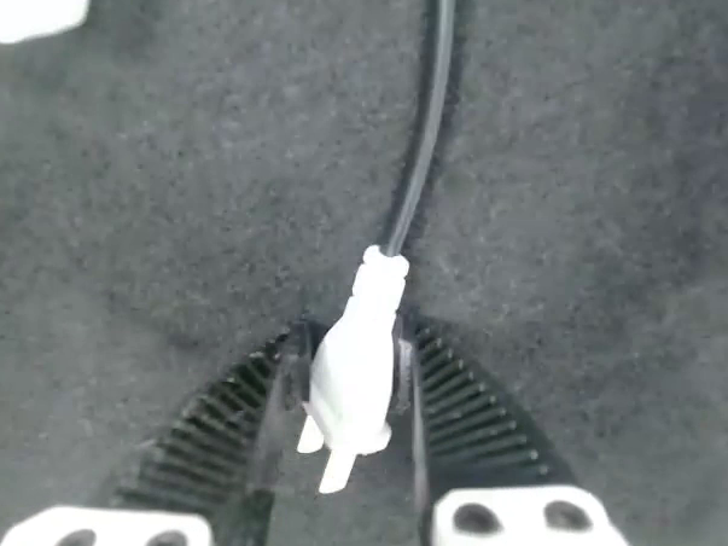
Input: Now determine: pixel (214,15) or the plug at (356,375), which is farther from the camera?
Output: plug at (356,375)
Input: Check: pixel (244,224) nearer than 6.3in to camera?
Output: yes
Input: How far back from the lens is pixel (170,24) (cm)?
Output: 9.0
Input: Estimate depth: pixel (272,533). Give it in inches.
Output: 6.2
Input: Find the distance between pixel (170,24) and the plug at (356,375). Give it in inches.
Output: 2.9
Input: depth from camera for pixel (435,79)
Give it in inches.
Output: 3.7
